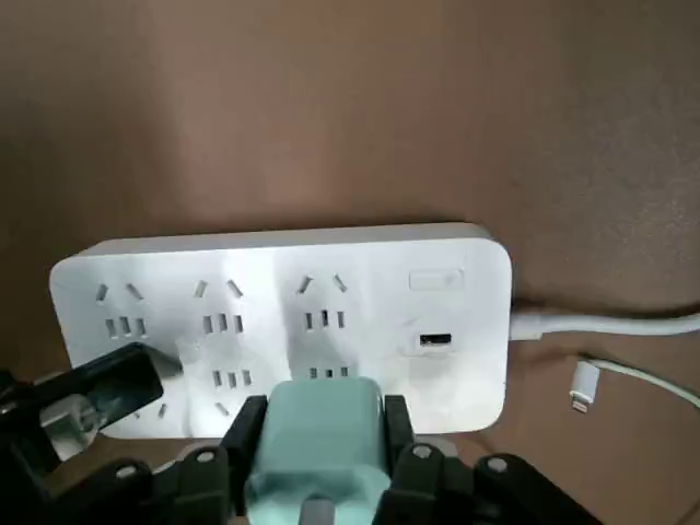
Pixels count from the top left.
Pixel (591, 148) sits 17.4 cm from the camera.
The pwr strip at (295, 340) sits 17.1 cm from the camera.
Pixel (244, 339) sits 17.2 cm from the camera.
